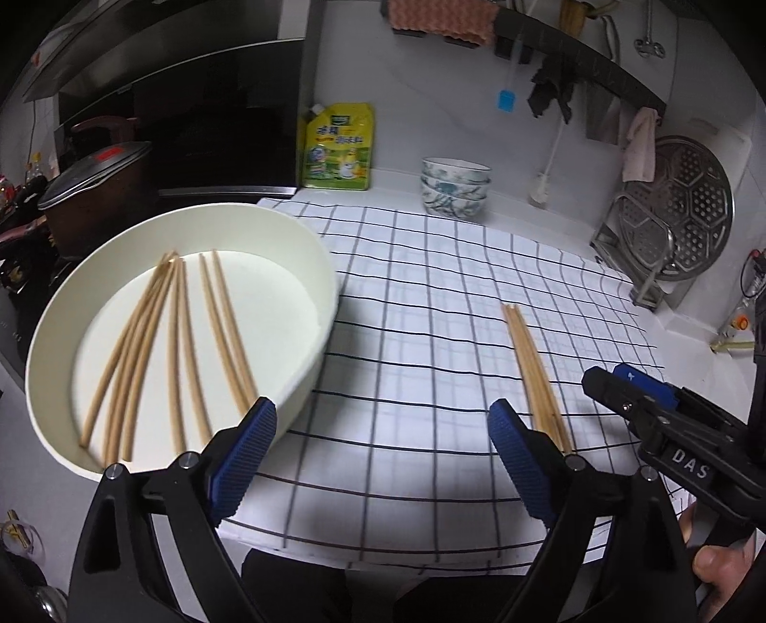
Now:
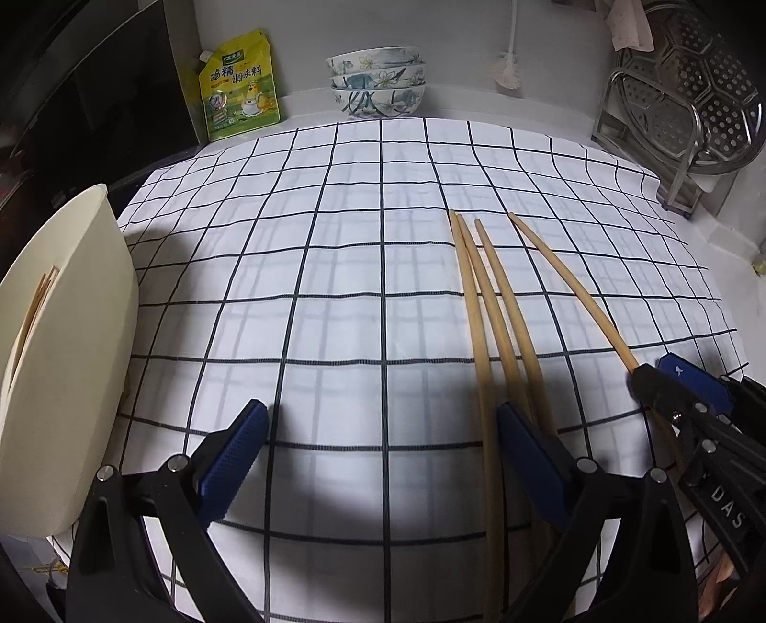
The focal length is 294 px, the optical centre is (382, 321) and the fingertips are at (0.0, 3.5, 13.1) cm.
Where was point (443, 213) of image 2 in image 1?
[498, 302]
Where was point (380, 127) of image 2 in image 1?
[456, 227]
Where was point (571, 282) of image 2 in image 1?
[564, 349]
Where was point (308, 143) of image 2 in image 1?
[406, 225]
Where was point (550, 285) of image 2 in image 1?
[552, 349]
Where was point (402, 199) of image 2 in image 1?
[477, 289]
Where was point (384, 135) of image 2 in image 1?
[459, 234]
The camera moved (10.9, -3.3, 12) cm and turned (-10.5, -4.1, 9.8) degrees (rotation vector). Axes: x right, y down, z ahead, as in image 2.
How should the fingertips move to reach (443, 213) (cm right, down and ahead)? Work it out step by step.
In image 1: (498, 302)
Lens distortion: too large to triangulate
Estimated depth ≈ 19.0 cm
Right of the camera ≈ 4.1 cm
Down from the camera ≈ -7.4 cm
From the fingertips = (right, down, depth) − fingertips = (4.1, -7.4, 19.0) − (0.0, 3.5, 13.1) = (4.1, -10.9, 5.9) cm
Between the fingers? no
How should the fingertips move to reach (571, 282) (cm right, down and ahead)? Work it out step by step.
In image 1: (564, 349)
Lens distortion: too large to triangulate
Estimated depth ≈ 15.4 cm
Right of the camera ≈ 11.7 cm
Down from the camera ≈ -2.4 cm
From the fingertips = (right, down, depth) − fingertips = (11.7, -2.4, 15.4) − (0.0, 3.5, 13.1) = (11.7, -5.9, 2.3) cm
Between the fingers? no
